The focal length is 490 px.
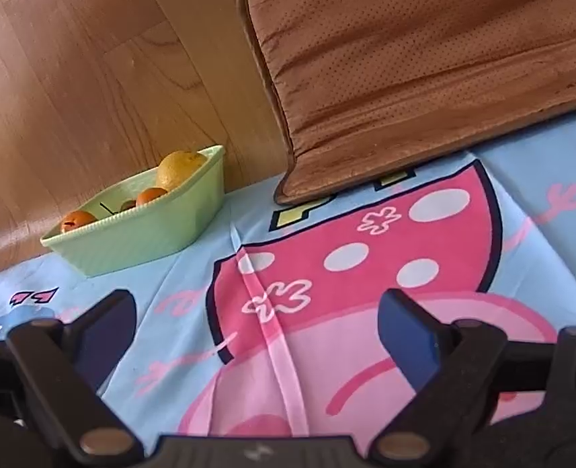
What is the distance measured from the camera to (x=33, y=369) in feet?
0.24

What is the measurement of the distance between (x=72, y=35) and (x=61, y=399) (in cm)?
53.8

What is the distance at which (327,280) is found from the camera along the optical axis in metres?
0.29

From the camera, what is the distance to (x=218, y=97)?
541mm

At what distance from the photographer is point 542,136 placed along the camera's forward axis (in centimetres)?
32.3

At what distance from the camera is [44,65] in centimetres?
51.7

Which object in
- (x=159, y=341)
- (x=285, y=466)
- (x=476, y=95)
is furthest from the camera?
(x=476, y=95)

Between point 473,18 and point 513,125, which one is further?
point 473,18

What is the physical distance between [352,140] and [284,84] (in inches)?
3.76

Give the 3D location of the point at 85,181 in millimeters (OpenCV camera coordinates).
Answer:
(-260, -64, 608)

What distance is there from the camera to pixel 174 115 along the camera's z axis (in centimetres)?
55.7

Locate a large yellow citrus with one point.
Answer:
(180, 165)

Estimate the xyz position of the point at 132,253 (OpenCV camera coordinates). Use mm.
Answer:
(-138, 19, 433)

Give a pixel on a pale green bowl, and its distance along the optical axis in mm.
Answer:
(139, 239), 423 mm

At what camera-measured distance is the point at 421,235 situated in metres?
0.29

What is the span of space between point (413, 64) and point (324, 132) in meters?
0.12

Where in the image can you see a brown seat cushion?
(434, 31)

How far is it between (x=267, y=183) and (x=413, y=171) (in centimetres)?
18.6

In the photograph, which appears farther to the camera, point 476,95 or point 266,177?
point 266,177

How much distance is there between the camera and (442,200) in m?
0.31
